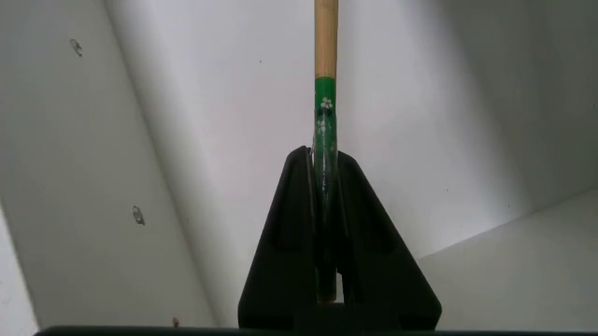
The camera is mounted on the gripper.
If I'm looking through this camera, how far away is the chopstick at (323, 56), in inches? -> 4.4
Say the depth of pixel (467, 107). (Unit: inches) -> 9.6
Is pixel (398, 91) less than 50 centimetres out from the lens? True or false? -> True.
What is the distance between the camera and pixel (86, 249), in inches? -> 4.7
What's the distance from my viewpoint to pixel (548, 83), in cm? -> 24.9
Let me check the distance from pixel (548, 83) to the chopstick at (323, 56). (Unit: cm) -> 23.9
